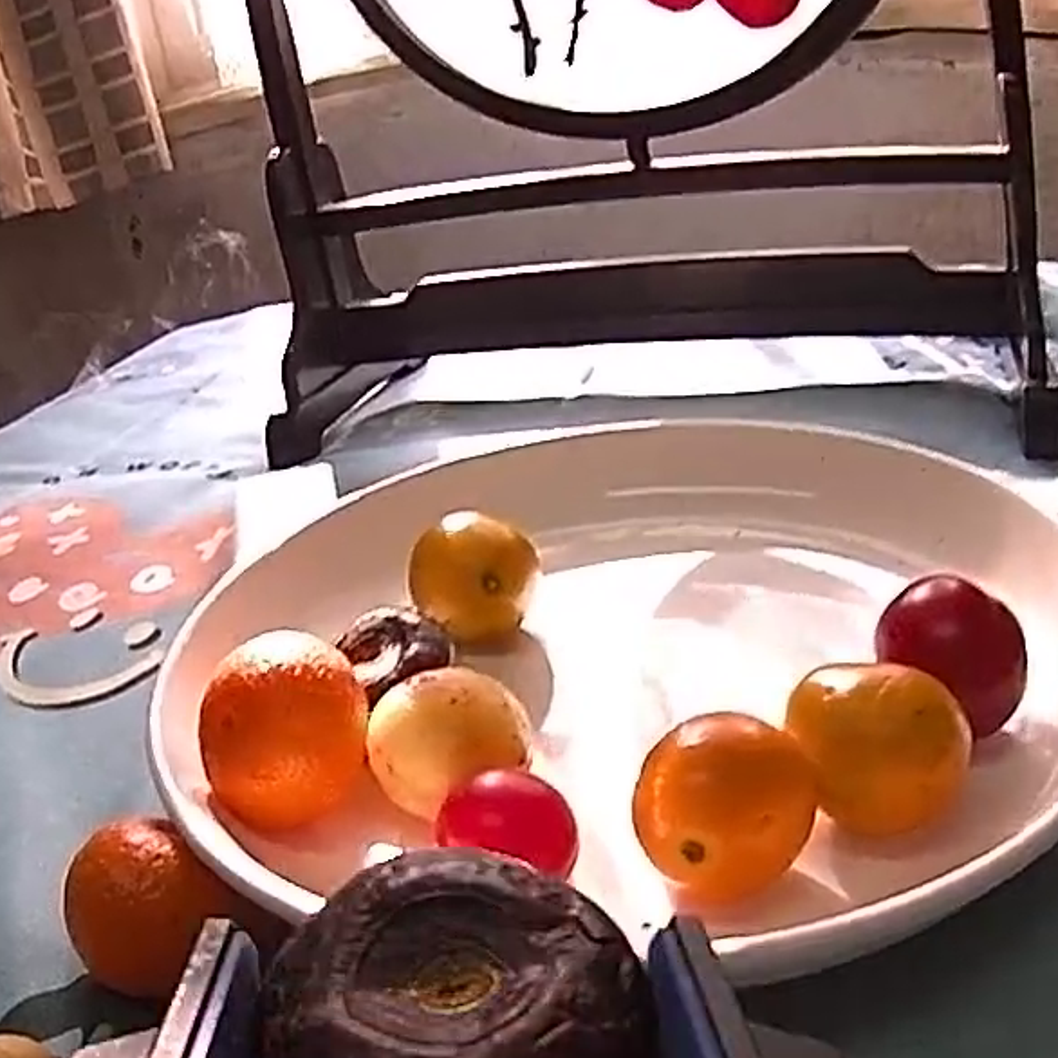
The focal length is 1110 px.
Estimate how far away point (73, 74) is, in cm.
108.8
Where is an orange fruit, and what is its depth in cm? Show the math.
Position in the image: (721, 788)
Endpoints: (648, 854), (803, 751)
Span in the image = √((803 − 648)² + (854 − 751)²) = 186 px
Real span ≈ 3.6 cm
Distance from the camera = focal length × real span / span in the image = 1110 × 3.6 / 186 = 21.5 cm
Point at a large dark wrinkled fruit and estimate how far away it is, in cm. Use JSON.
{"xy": [459, 1024], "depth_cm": 10.7}
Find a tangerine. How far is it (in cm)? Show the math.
Position in the image: (278, 723)
Endpoints: (282, 631), (282, 831)
Span in the image = 831 − 631 = 200 px
Real span ≈ 4.7 cm
Distance from the camera = focal length × real span / span in the image = 1110 × 4.7 / 200 = 26.1 cm
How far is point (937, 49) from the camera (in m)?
0.869
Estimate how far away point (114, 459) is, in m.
0.562
